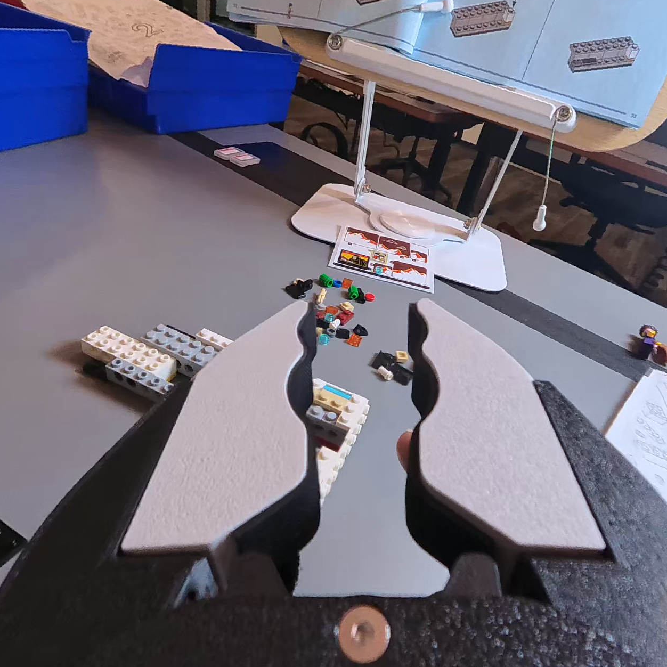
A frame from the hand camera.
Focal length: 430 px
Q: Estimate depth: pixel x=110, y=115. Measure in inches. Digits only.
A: 23.0
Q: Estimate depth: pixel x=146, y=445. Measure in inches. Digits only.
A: 3.2
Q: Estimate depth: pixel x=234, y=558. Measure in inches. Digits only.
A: 2.6
